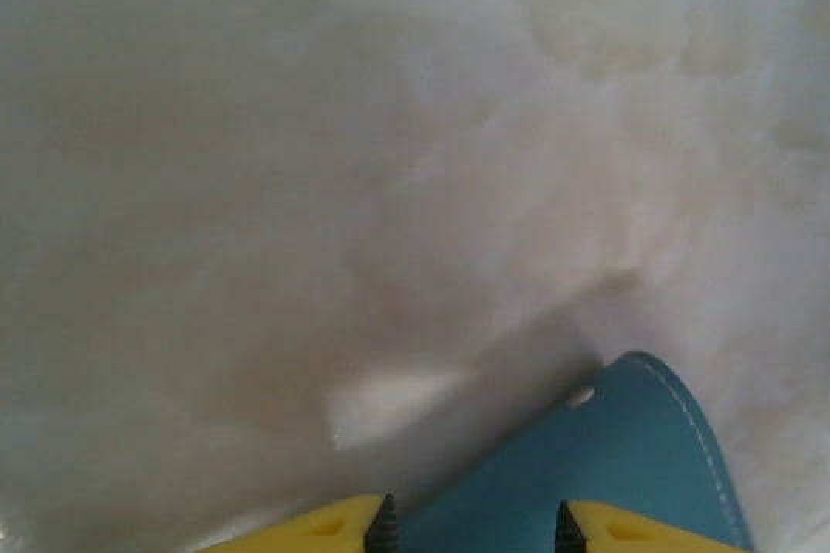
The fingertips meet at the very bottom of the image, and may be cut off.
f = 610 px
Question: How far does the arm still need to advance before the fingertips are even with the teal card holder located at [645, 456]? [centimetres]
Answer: Approximately 2.9 cm

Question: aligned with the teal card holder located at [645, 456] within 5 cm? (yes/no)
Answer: Yes

